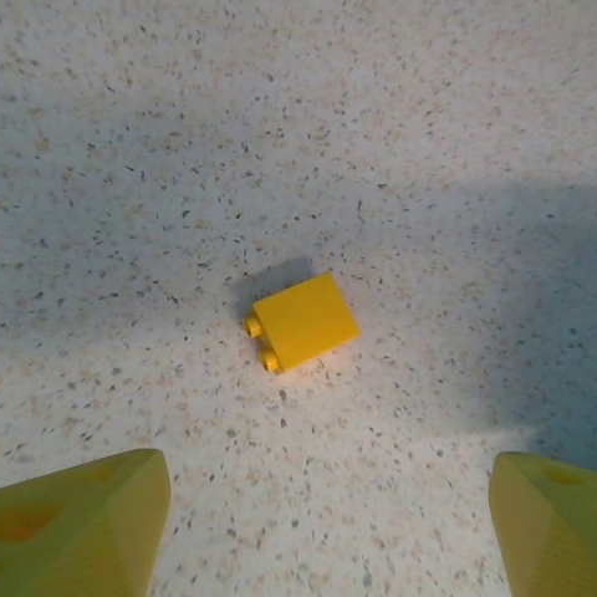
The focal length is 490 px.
[request] How far forward must the end effector still travel before its fingertips draw even with the small squarish yellow block located at (x=301, y=322)?
[reply] 0.110 metres.
[request] Should the TCP slide left or right to align with the small squarish yellow block located at (x=301, y=322)?
[reply] Left.
